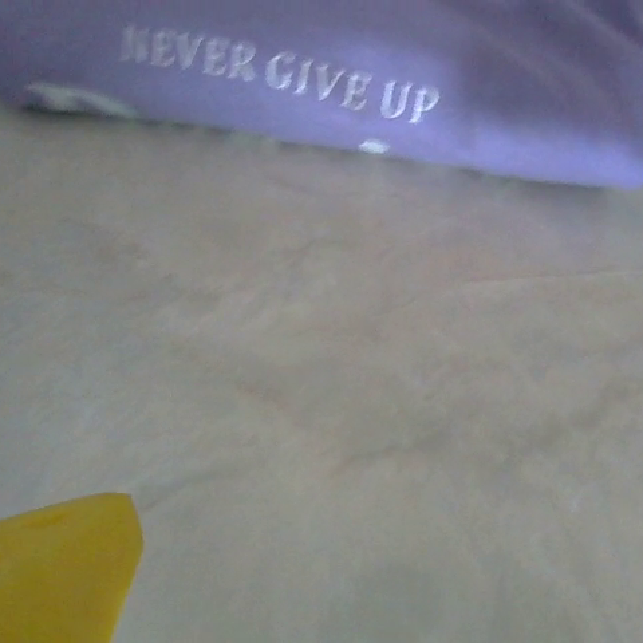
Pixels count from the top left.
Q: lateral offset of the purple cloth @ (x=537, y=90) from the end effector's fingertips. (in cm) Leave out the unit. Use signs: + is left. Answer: -5.0
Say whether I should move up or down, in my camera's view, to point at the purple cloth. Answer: up
